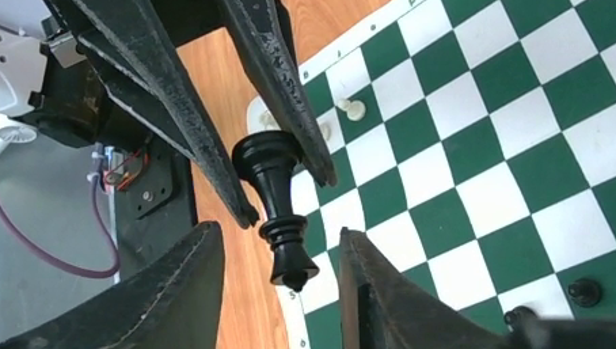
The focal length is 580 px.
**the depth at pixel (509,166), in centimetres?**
36.6

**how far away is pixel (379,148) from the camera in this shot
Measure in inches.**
17.1

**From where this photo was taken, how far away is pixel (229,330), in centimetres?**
49.4

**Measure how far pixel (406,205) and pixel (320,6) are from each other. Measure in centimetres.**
20.8

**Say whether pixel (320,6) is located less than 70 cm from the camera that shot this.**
yes

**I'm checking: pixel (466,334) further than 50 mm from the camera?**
yes

